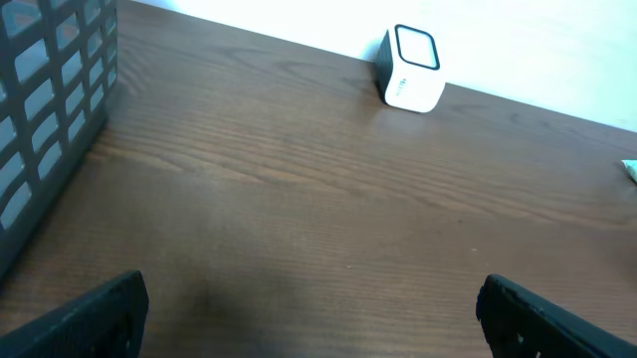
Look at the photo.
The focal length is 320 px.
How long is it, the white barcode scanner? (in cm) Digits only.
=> 13.7
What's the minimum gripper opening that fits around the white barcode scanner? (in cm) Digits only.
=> 9.4
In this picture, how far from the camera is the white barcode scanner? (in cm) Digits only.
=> 46.4
